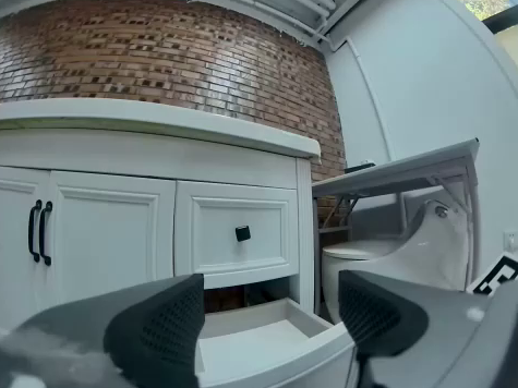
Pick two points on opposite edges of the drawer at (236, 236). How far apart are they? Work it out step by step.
Real size: about 20.9 cm
Edges: (236, 185), (236, 283)
Apparent size = 283 - 185 = 98 px
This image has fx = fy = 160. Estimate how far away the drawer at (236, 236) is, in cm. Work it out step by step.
Distance = focal length * real size / apparent size = 160 * 20.9 / 98 = 34.1 cm
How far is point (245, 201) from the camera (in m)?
0.353
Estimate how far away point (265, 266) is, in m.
0.349
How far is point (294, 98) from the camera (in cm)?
109.2
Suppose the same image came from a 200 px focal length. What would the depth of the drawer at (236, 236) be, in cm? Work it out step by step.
Distance = focal length * real size / apparent size = 200 * 20.9 / 98 = 42.7 cm
